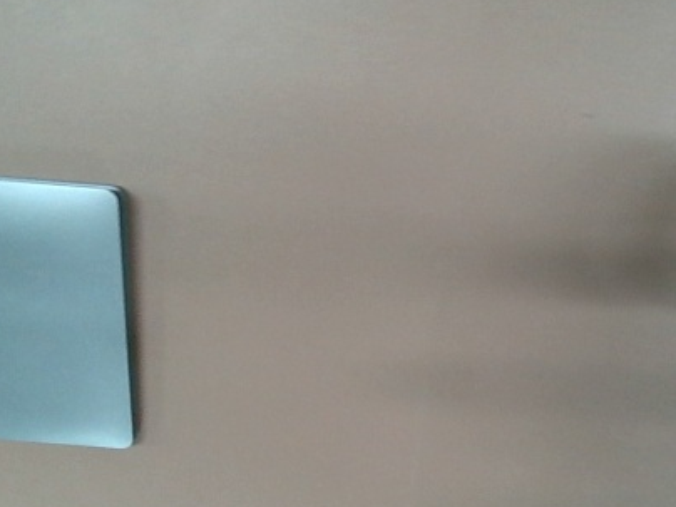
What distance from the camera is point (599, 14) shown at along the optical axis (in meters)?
0.440

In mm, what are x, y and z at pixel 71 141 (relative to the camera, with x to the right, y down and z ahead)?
(-189, -79, 484)

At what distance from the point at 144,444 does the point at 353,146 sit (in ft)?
0.977

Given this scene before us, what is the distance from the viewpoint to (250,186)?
482 millimetres

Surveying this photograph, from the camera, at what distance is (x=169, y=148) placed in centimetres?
48.0

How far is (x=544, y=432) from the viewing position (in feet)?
1.679

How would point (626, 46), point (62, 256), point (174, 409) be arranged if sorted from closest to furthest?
point (626, 46), point (62, 256), point (174, 409)

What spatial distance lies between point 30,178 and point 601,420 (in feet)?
1.566

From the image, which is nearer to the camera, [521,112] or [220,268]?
[521,112]

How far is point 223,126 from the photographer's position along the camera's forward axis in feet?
1.556

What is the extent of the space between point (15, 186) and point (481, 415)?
39.0 centimetres

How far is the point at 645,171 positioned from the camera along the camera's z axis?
46.1cm

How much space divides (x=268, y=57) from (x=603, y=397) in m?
0.363

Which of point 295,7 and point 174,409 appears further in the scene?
point 174,409

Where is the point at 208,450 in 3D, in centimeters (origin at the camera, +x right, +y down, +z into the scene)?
(-10.7, 16.4, 53.4)

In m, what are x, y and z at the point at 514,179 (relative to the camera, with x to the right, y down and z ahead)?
(0.128, -0.053, 0.468)

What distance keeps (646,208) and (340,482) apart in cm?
32.8

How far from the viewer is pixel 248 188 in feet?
1.584

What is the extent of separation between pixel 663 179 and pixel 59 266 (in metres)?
0.449

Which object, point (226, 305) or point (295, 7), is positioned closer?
point (295, 7)

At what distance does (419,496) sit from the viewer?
532mm

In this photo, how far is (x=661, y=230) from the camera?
0.469m

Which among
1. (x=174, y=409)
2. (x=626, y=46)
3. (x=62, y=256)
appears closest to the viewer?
(x=626, y=46)
